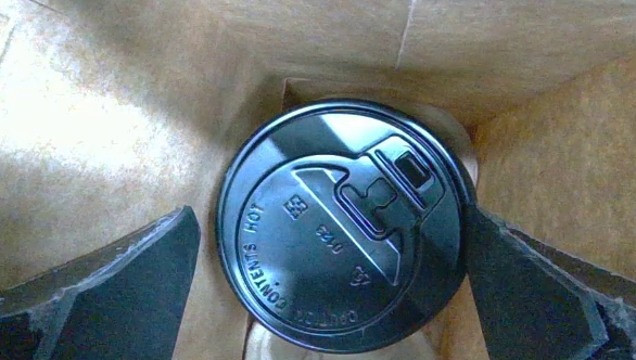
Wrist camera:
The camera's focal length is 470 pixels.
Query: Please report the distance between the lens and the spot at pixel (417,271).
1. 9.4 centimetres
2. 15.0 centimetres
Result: 2
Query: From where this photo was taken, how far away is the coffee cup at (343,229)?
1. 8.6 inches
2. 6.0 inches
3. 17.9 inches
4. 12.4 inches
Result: 2
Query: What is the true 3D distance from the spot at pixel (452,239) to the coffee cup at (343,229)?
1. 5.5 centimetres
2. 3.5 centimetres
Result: 2
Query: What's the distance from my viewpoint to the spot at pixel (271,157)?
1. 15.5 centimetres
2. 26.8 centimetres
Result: 1
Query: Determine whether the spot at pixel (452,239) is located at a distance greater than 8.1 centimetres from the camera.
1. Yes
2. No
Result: 1
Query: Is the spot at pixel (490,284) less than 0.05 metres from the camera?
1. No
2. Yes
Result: 1
